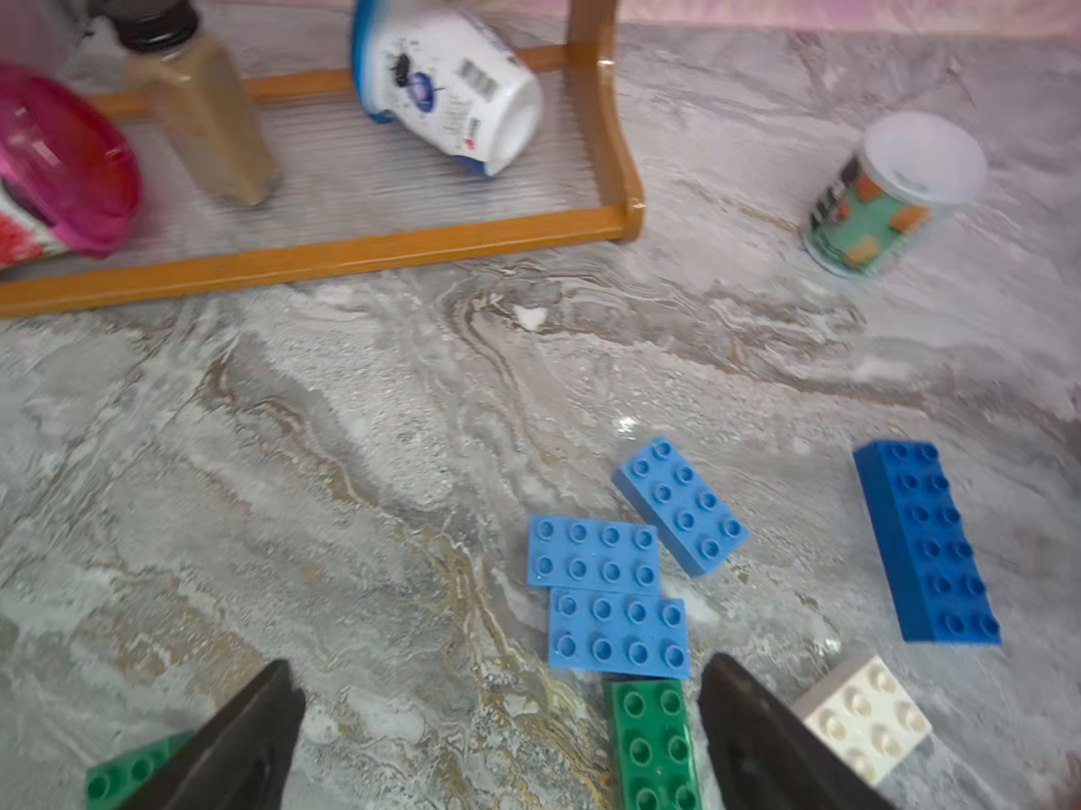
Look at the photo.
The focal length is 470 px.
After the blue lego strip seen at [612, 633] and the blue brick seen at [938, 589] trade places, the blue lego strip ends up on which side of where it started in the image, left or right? right
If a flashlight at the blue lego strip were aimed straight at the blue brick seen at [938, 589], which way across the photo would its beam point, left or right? right
